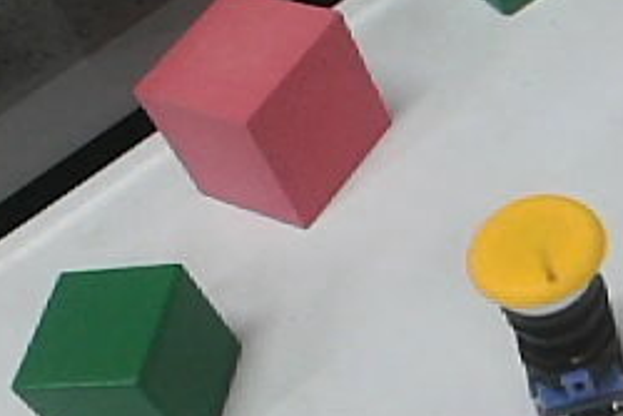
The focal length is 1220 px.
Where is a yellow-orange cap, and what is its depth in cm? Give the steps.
Position in the image: (537, 252)
Edge pixels: (493, 297), (584, 206)
Size in pixels = √((584 - 493)² + (297 - 206)²) = 129 px
Real size ≈ 3.5 cm
Depth = focal length · real size / size in pixels = 1220 · 3.5 / 129 = 33.1 cm
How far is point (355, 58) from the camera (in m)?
0.459
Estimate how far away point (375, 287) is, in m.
0.437
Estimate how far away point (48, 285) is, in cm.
49.7
